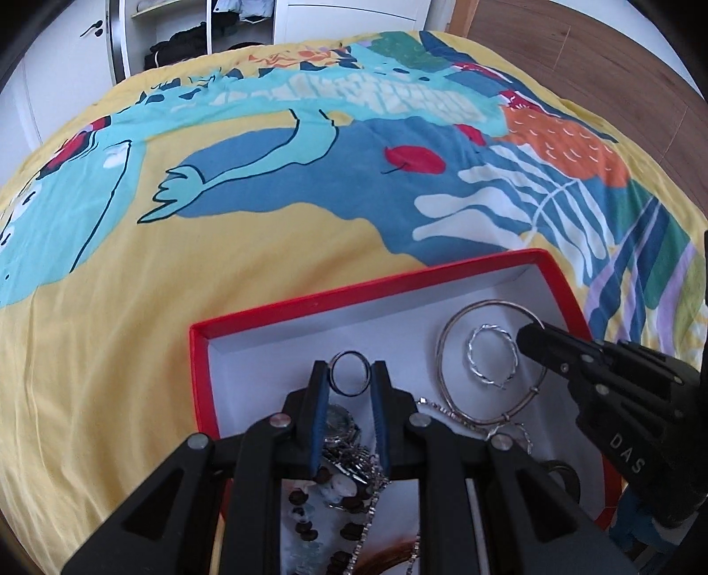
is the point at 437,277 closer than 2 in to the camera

No

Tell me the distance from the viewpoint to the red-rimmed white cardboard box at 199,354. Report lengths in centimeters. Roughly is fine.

9 cm

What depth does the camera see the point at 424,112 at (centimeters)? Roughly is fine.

30 cm

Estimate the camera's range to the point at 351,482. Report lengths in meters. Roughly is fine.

0.10 m

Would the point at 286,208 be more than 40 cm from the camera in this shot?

No

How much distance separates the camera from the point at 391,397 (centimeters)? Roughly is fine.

9 cm

